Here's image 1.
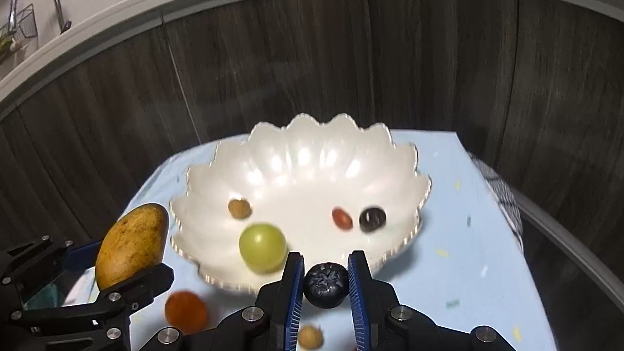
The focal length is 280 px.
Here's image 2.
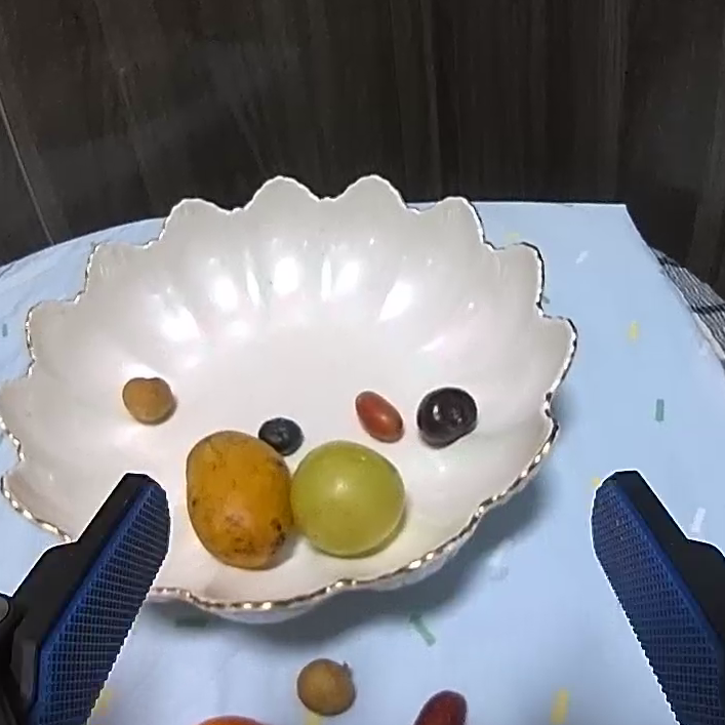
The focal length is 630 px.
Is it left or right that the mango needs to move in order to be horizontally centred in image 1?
right
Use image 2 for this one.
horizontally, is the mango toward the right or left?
left
